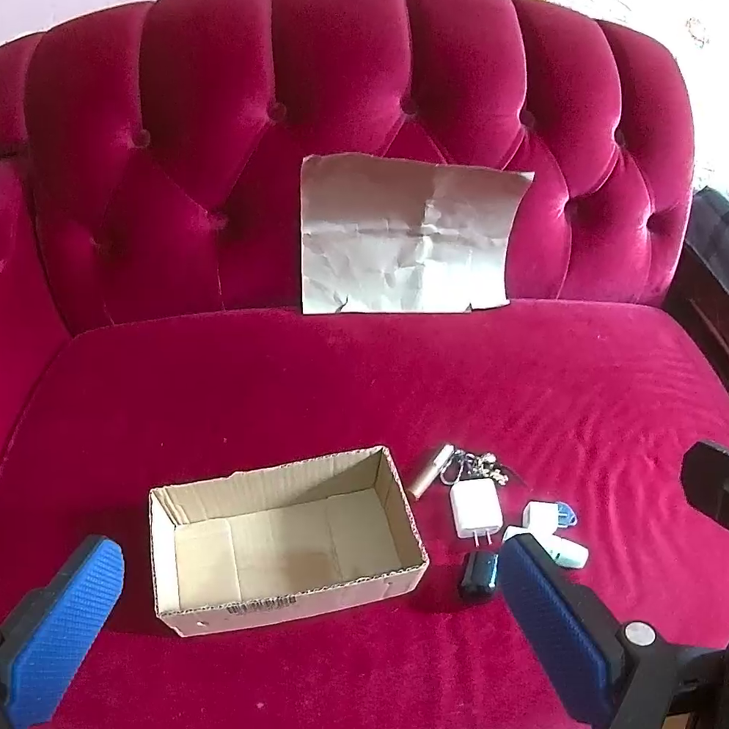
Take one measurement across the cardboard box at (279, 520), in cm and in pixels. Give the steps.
Actual span ~ 13.1 cm
Edges: (269, 467), (298, 618)
Span in the image = sqrt((298 - 269)**2 + (618 - 467)**2) = 154 px
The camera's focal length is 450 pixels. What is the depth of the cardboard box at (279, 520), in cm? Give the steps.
Distance = focal length * actual span / span in the image = 450 * 13.1 / 154 = 38.3 cm
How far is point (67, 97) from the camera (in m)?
0.463
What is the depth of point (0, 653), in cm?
6.0
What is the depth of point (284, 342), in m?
0.589
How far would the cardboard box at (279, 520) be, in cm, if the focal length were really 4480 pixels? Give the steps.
Distance = focal length * actual span / span in the image = 4480 * 13.1 / 154 = 381.1 cm
